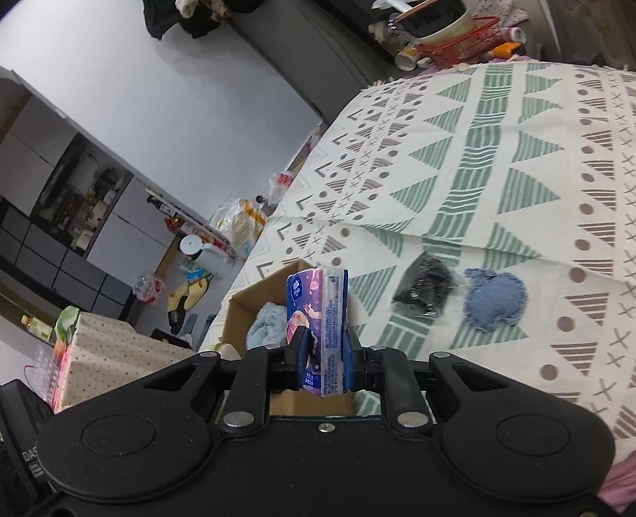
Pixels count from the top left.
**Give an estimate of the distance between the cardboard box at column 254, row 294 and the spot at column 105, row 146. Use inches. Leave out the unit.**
48.5

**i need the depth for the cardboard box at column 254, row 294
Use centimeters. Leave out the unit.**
40.3

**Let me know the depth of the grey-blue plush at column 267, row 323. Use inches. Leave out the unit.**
14.9

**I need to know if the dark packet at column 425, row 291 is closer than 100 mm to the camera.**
No.

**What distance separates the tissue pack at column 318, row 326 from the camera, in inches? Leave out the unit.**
5.3

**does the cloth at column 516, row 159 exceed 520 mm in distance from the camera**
No.

